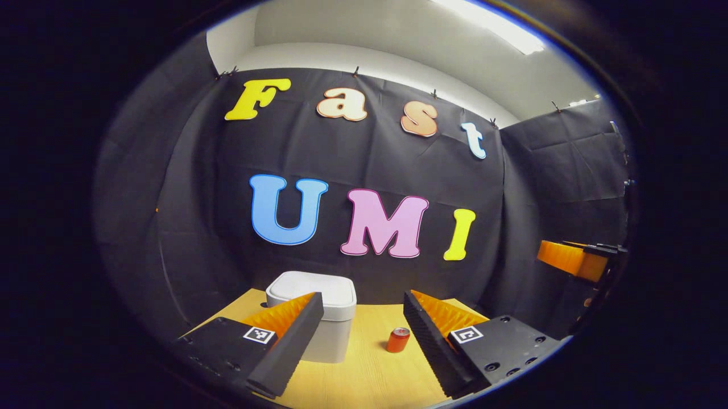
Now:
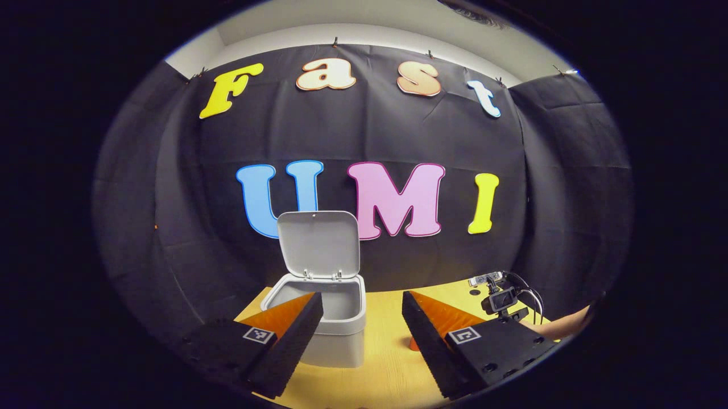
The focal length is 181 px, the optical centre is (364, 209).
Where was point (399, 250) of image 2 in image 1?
[382, 268]
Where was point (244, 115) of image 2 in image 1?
[267, 126]
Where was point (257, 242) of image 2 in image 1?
[254, 245]
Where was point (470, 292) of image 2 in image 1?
hidden
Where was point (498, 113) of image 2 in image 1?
[484, 155]
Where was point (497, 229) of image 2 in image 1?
[471, 258]
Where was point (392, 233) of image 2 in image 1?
[378, 252]
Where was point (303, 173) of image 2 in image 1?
[310, 190]
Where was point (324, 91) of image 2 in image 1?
[339, 120]
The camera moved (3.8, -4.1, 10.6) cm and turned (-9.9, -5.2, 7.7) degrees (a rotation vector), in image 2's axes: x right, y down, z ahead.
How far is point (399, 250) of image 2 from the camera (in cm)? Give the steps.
Match in image 1: (382, 268)
Lens distortion: too large to triangulate
Depth by eye ≈ 70.2 cm
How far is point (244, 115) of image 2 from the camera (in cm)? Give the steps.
Match in image 1: (267, 126)
Lens distortion: too large to triangulate
Depth by eye ≈ 50.4 cm
